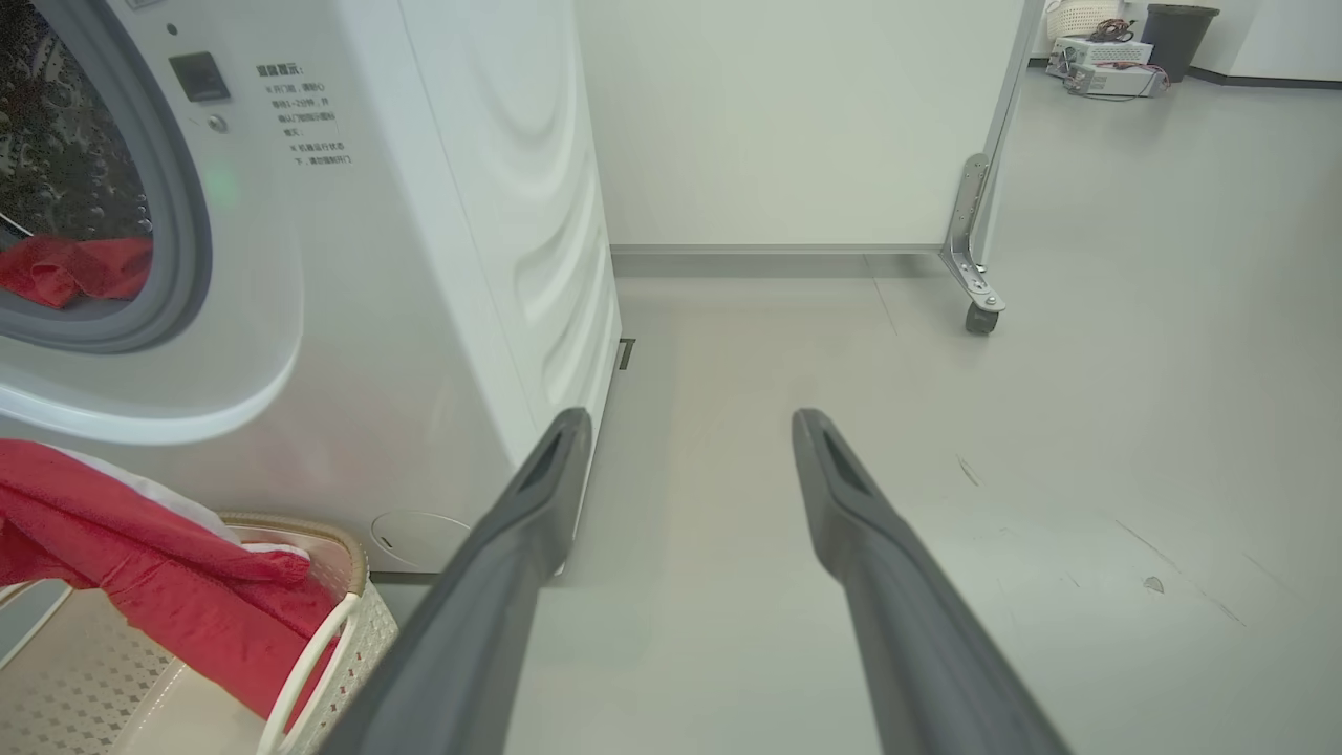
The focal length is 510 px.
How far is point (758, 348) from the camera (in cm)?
84.4
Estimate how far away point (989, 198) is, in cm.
83.3
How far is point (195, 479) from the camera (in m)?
0.43
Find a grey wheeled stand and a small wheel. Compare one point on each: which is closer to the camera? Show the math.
Grey wheeled stand: at (957, 253), depth ≈ 89.4 cm
Small wheel: at (980, 321), depth ≈ 80.1 cm
Compare the depths: 80.1 < 89.4
Closer to the camera: small wheel
